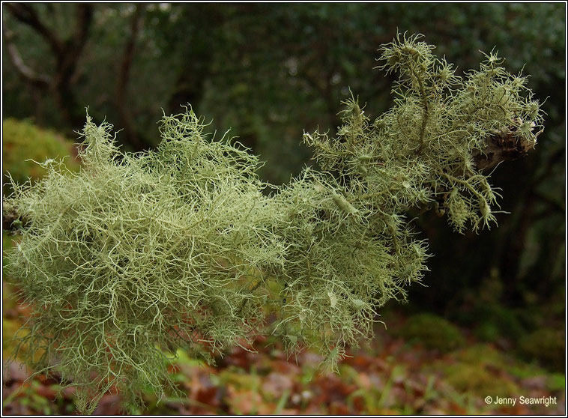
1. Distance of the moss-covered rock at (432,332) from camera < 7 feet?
no
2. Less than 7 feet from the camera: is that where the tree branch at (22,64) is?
no
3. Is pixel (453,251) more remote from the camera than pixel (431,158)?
yes
